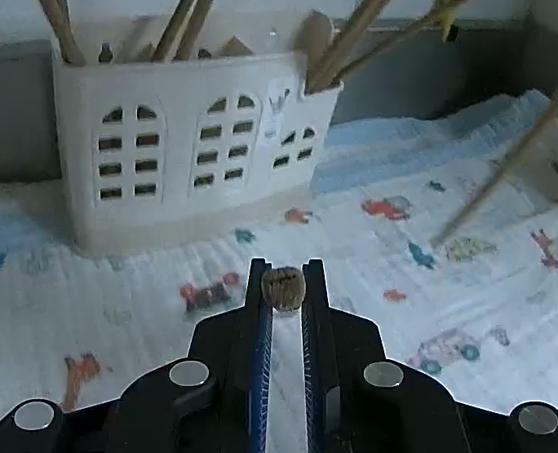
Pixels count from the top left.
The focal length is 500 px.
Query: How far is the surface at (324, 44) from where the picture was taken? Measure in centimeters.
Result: Maybe 34.5 cm.
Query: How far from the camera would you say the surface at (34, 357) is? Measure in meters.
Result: 0.259 m or so.
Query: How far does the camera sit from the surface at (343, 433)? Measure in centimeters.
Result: Depth: 7.6 cm.
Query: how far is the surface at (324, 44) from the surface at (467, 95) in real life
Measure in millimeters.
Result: Somewhere around 319 mm.
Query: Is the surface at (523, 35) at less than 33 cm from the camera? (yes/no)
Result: no
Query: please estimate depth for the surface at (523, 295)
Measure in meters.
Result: It's 0.355 m away.
